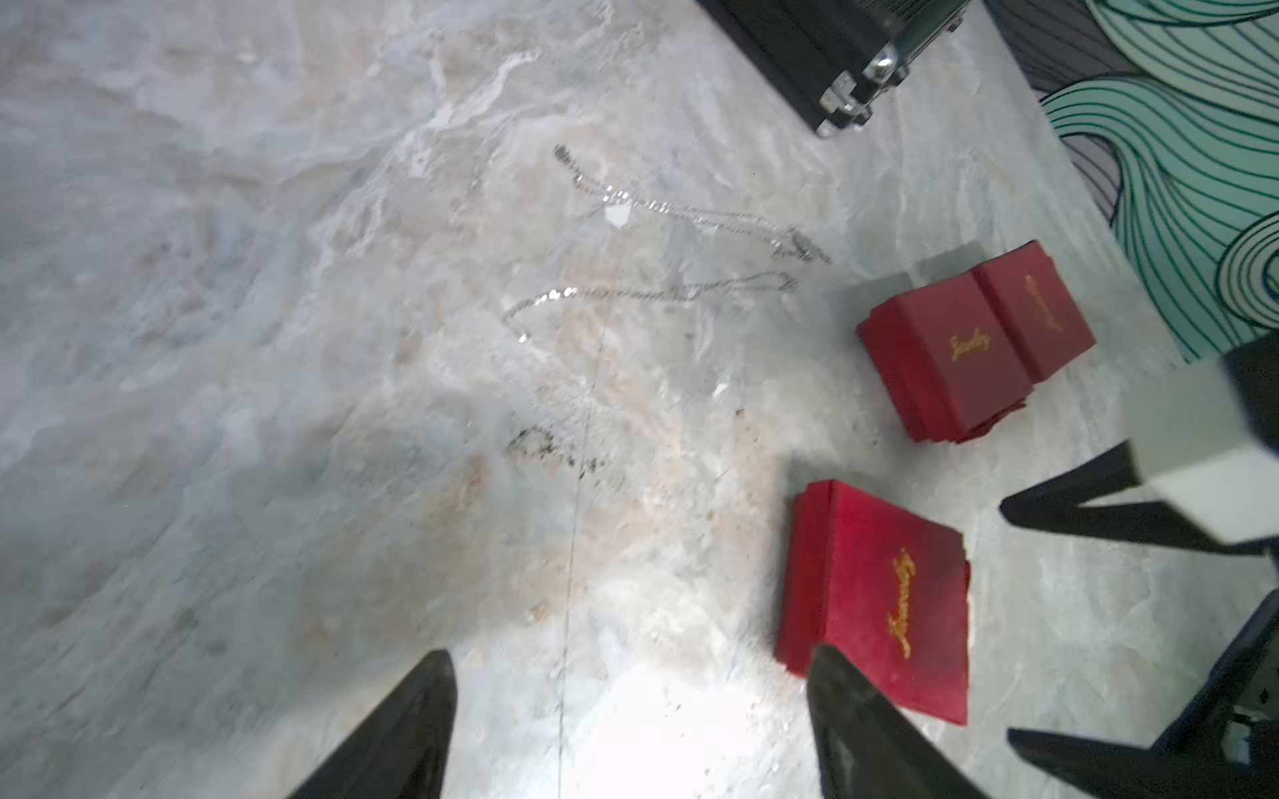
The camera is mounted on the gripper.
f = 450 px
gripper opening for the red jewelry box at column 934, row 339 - 0.084 metres
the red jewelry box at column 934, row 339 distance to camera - 0.268 metres
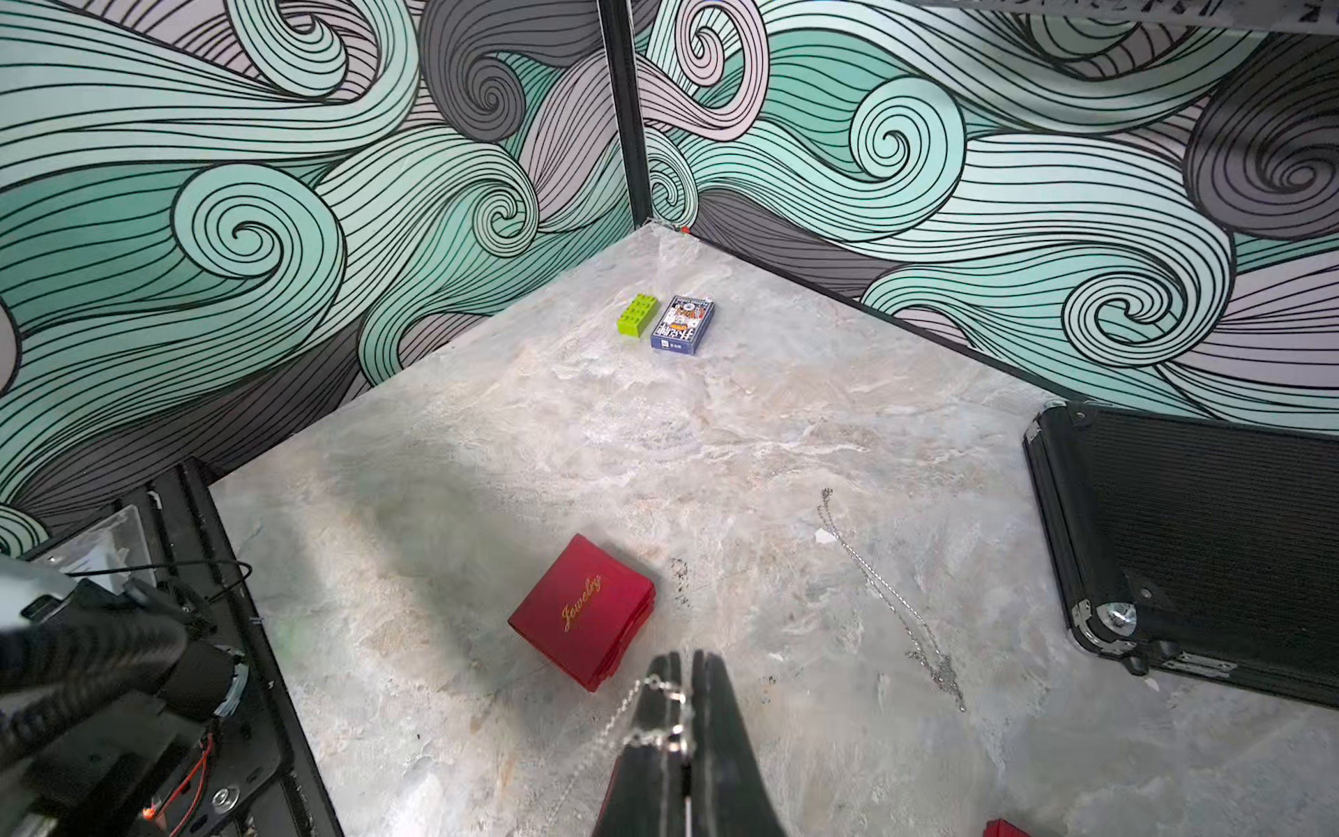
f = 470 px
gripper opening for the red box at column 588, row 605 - 0.088 metres
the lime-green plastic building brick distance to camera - 0.653 metres
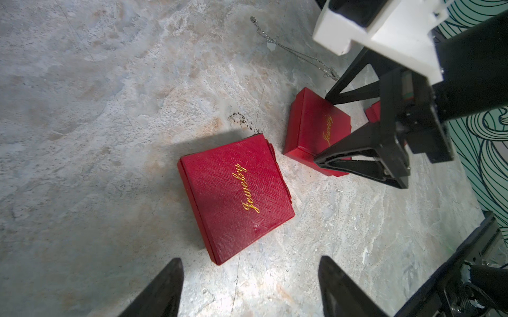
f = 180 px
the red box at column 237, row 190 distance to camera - 0.156 metres
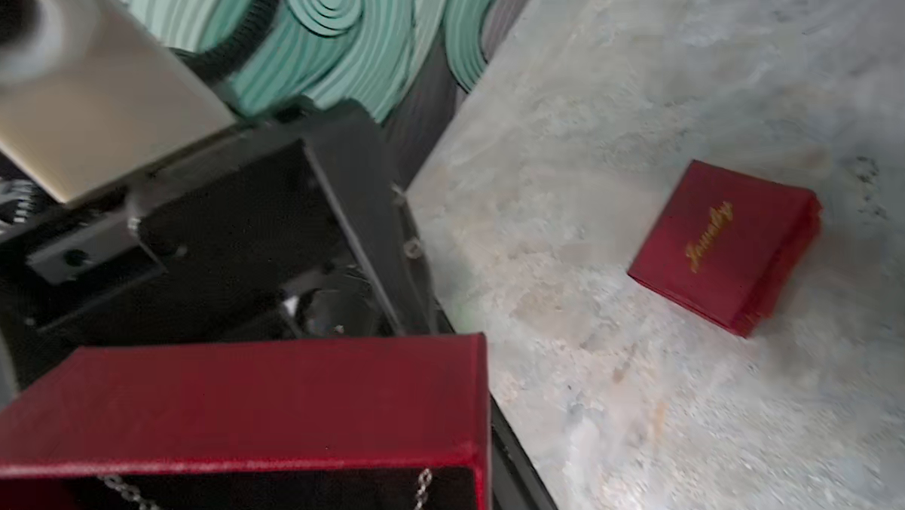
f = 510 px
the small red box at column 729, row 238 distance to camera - 0.307 metres
